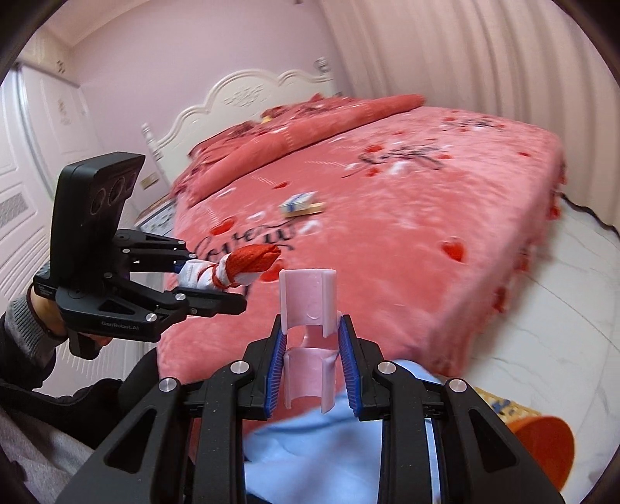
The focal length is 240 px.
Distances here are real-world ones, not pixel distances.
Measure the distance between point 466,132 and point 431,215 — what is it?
27.18 inches

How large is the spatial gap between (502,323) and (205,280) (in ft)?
3.04

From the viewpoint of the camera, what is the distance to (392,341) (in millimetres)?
276

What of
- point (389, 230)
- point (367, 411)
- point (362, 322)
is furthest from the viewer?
point (389, 230)

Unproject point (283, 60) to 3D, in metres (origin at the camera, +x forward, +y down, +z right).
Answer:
(1.703, -1.967, -0.244)

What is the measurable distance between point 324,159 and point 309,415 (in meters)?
0.81

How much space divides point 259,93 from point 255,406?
95.01 inches

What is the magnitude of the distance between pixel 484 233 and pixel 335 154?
0.66 metres

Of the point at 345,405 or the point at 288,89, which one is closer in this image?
the point at 345,405

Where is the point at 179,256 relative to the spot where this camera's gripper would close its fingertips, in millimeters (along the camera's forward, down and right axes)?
(57, -42, -113)

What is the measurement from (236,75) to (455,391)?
2.44 m

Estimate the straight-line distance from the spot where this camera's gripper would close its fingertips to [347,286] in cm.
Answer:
20.7

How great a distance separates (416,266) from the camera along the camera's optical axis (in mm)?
323

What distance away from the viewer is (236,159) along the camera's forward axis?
96.7 cm

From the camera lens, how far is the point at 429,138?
72.7 cm

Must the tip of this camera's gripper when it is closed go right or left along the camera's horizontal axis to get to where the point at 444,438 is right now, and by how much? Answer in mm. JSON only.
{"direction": "right", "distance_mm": 41}

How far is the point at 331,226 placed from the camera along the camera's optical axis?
44.7 centimetres

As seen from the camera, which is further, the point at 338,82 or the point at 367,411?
the point at 338,82

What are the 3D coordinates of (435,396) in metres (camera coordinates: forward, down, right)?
(0.066, 0.046, 0.044)

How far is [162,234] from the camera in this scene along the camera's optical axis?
1.68 m

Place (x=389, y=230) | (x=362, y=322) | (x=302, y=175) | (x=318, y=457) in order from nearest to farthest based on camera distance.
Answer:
(x=318, y=457)
(x=362, y=322)
(x=389, y=230)
(x=302, y=175)

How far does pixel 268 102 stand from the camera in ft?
6.15

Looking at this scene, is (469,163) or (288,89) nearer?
(469,163)

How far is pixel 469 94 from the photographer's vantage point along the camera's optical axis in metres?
1.10

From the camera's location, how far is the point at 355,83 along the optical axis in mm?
1959

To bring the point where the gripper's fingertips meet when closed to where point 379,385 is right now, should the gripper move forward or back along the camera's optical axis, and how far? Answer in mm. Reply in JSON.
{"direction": "back", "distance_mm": 55}

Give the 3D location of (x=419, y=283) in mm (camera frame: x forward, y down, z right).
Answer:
(307, 29, 154)
